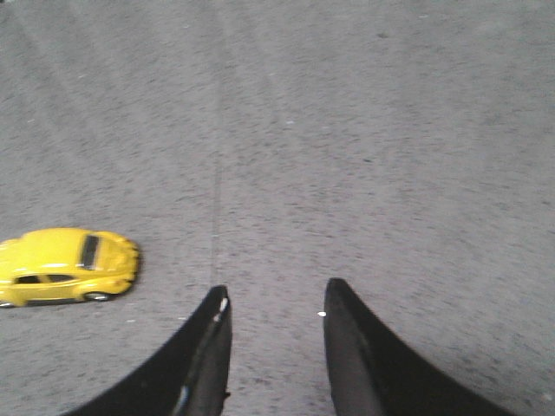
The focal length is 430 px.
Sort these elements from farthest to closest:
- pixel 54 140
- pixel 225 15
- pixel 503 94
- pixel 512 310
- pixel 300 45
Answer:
pixel 225 15, pixel 300 45, pixel 54 140, pixel 503 94, pixel 512 310

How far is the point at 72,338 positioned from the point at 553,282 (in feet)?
1.014

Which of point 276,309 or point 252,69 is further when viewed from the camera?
point 252,69

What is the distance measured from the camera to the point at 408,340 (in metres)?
0.257

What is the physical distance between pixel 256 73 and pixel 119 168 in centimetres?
16.4

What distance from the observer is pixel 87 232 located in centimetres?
29.3

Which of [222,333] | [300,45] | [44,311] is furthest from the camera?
[300,45]

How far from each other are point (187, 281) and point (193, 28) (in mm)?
322

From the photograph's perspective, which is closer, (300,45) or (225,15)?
(300,45)

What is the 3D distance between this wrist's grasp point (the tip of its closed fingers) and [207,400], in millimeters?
41

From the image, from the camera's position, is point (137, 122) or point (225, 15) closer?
point (137, 122)

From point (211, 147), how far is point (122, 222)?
0.097 meters

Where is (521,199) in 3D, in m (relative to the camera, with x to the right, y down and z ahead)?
(0.175, 0.001, 0.306)

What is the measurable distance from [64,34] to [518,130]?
0.500 metres

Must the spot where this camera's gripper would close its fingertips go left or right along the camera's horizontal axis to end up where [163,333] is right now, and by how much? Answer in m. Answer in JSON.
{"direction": "left", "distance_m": 0.075}

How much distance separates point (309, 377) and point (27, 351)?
0.185 meters

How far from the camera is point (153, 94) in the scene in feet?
1.401

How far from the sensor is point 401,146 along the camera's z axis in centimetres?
34.9

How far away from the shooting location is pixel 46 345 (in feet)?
0.928

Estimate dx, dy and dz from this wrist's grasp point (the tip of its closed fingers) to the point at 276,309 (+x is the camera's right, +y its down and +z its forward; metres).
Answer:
(-0.002, 0.041, 0.161)

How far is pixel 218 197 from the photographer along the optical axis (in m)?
0.339

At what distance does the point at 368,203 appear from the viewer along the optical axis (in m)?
0.319

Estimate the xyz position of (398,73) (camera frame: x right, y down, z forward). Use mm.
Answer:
(117, -118, 405)

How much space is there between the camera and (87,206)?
1.146 ft

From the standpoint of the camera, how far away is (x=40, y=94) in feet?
1.472

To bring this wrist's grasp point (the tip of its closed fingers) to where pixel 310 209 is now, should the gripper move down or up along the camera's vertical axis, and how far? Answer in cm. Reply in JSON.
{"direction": "up", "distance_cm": 2.3}

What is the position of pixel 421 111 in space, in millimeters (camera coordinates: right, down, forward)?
(126, -75, 371)
